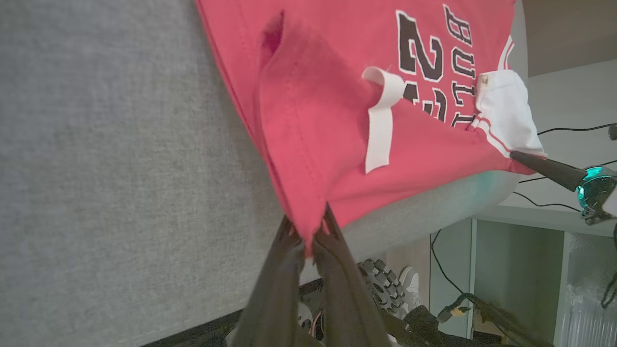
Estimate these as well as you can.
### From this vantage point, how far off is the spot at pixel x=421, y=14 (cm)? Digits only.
19.3

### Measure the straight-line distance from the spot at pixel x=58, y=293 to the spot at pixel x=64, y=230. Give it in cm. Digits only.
2.9

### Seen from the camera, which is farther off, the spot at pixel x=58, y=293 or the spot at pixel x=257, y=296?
spot at pixel x=58, y=293

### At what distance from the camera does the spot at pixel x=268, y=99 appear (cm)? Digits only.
9.3

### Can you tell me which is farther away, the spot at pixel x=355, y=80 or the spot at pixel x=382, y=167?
spot at pixel x=382, y=167

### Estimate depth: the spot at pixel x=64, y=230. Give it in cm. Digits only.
9.0

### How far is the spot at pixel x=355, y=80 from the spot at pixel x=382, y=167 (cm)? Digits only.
6.1

